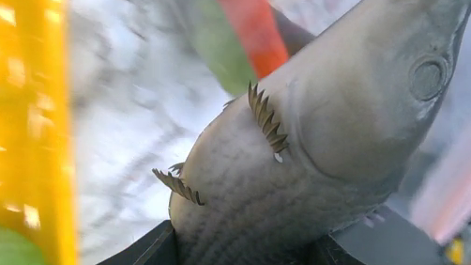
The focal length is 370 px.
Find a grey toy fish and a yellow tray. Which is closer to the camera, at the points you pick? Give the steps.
Grey toy fish: at (307, 152), depth ~ 10.6 cm
Yellow tray: at (13, 159), depth ~ 28.0 cm
Comparison: 10.6 < 28.0
Answer: grey toy fish
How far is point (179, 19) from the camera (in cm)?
35.2
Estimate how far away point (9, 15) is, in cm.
26.3
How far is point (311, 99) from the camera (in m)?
0.103
